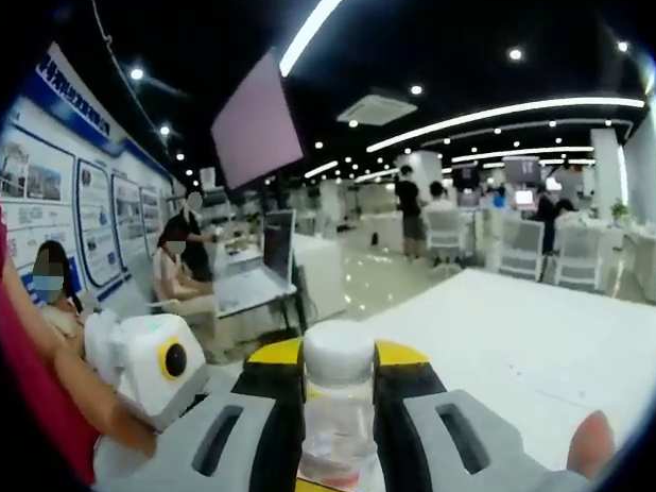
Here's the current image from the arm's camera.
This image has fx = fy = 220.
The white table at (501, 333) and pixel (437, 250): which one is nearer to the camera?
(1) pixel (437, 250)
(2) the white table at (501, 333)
(2)
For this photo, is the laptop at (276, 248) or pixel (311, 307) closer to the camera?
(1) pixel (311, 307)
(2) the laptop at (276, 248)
(2)
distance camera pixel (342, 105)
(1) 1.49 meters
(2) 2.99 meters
(2)
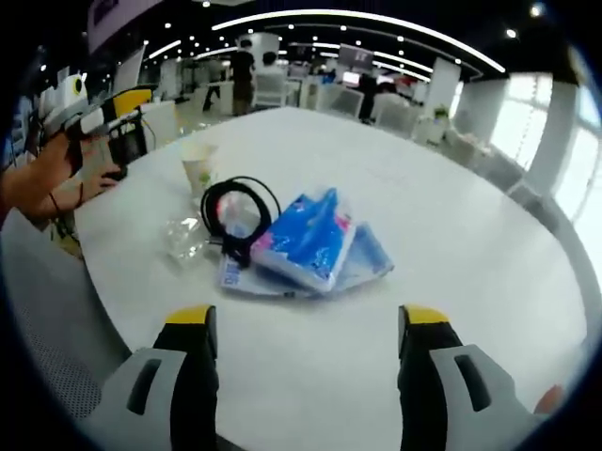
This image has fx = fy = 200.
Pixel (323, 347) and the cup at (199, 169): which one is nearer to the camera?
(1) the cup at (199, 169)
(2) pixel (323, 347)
(2)
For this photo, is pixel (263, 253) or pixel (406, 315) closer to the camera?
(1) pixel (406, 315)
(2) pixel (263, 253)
(1)
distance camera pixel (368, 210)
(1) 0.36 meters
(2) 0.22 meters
(1)
